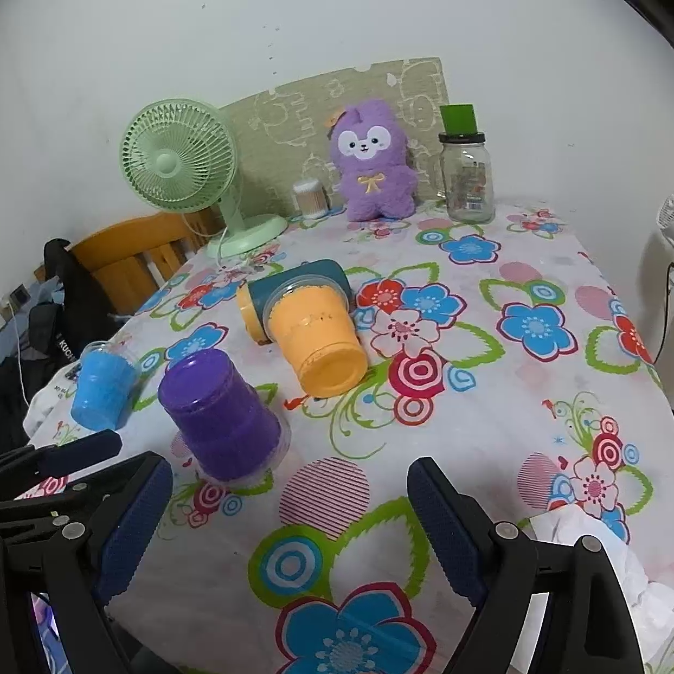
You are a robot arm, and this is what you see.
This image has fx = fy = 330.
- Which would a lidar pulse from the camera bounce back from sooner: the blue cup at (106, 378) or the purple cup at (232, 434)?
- The purple cup.
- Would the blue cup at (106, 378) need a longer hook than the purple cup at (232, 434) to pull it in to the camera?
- Yes.
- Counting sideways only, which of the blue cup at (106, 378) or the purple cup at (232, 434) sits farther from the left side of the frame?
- The purple cup.
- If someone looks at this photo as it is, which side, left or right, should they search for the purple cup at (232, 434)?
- Left.
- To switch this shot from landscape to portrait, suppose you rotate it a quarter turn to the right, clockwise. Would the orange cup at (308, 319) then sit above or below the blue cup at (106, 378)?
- Below.
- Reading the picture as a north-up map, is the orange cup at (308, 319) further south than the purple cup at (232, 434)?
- No.
